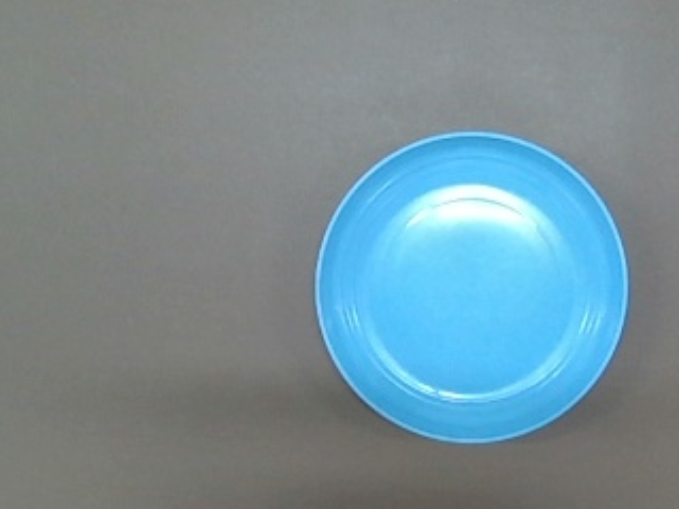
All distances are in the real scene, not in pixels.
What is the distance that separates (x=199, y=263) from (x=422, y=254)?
0.147m

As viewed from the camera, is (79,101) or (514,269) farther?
(79,101)

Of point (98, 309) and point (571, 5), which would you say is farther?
point (98, 309)

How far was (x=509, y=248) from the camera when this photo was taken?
0.533m

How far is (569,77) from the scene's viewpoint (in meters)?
0.532

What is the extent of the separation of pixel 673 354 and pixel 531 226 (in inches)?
5.13

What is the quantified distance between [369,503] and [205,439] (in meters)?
0.120

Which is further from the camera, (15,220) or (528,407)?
(15,220)

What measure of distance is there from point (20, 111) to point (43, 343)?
15.1cm

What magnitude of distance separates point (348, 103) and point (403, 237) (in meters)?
0.093

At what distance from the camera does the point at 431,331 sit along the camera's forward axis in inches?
21.25

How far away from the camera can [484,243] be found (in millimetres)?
535

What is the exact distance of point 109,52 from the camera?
1.854ft

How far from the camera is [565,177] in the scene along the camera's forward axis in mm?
516

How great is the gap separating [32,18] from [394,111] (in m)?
0.236

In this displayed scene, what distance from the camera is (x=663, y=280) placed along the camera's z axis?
1.732 ft

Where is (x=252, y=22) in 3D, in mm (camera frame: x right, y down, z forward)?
(-53, -145, 554)

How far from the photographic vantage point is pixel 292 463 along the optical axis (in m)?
0.559

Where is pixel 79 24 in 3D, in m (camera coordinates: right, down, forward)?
(-0.161, -0.143, 0.566)

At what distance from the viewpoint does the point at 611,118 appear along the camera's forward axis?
1.738 feet

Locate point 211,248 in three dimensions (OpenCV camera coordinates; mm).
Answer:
(-82, -3, 561)
